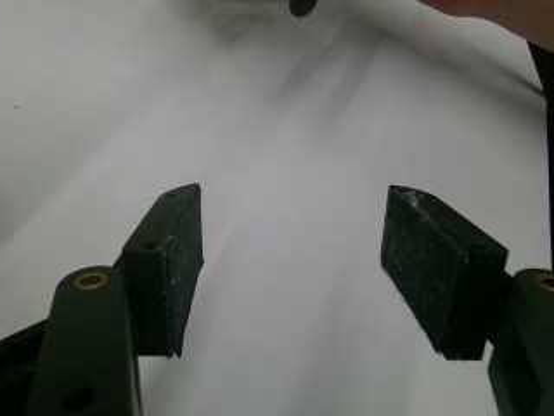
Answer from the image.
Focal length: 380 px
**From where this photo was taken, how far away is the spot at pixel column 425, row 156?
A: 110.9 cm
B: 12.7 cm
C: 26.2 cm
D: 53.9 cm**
C

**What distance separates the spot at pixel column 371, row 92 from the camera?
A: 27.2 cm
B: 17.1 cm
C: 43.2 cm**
A

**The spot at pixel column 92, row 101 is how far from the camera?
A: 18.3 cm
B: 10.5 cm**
A

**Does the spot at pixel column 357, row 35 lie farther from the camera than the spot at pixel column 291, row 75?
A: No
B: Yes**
B

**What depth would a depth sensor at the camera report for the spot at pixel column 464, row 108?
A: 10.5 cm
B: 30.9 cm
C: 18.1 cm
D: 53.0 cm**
B

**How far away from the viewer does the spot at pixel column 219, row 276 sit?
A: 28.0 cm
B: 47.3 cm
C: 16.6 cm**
C

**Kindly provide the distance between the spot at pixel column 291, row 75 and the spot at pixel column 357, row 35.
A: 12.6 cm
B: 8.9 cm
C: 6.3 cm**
B

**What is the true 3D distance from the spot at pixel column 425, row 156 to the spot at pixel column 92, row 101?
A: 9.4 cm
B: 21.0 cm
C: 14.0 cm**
B

